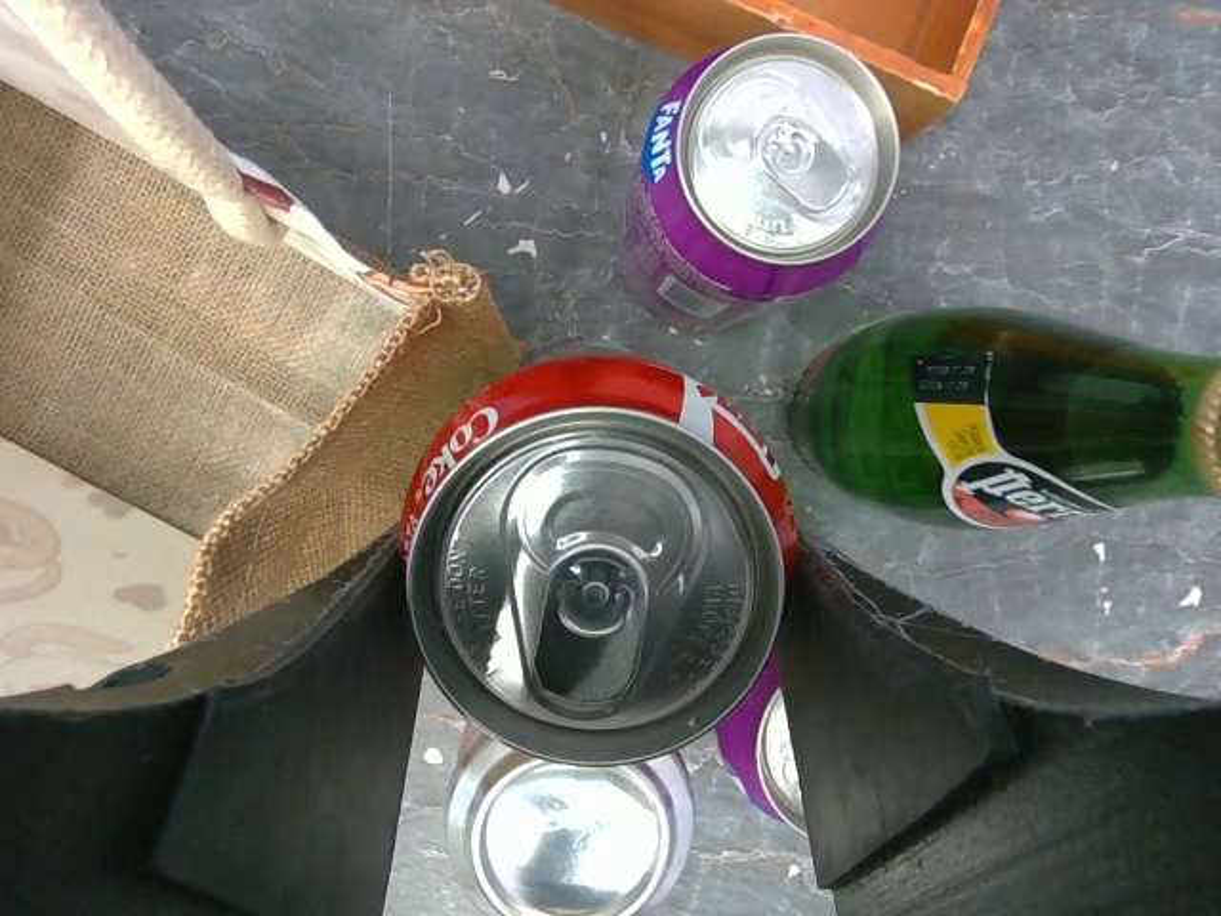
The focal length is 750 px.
width (the red Coca-Cola can located at (600, 529)):
6.0 cm
closer one (the green bottle, the bag):
the green bottle
farther of the purple can located at (769, 163) and the red Coca-Cola can located at (600, 529):
the purple can
